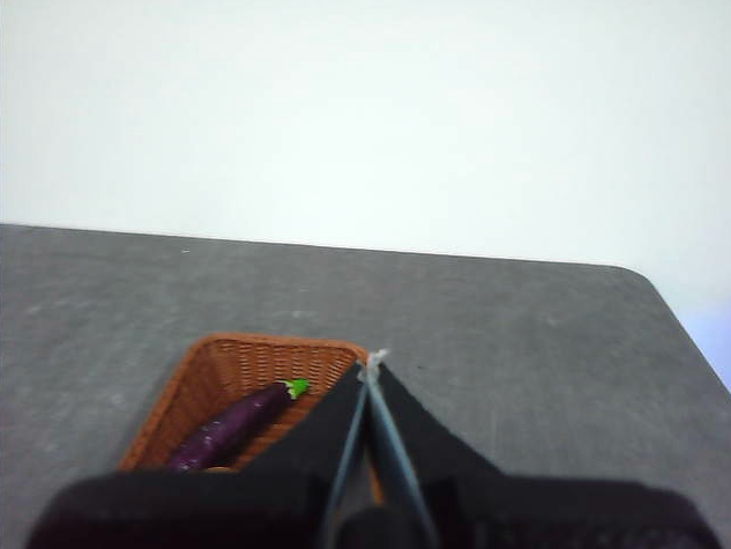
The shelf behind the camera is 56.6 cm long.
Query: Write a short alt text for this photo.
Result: Gripper above an eggplant in a basket
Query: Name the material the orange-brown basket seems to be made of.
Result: Wicker or wicker-like plastic
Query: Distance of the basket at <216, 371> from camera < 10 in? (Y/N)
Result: N
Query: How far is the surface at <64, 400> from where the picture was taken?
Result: 21.7 in
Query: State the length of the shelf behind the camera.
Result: 56.6 cm
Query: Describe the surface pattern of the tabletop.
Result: The tabletop has a mottled grey look with a few faint lighter specks.
